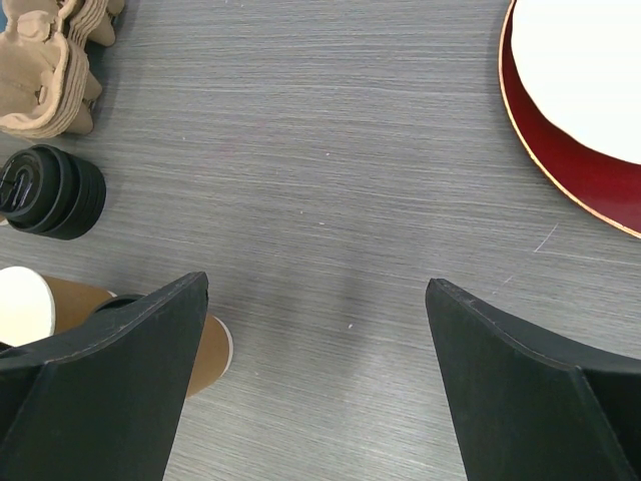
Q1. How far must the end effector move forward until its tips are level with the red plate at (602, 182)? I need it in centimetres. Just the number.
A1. 12.9

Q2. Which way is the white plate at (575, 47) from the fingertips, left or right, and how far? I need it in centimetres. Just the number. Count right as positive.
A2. 19.2

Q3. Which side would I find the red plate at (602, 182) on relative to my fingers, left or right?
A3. right

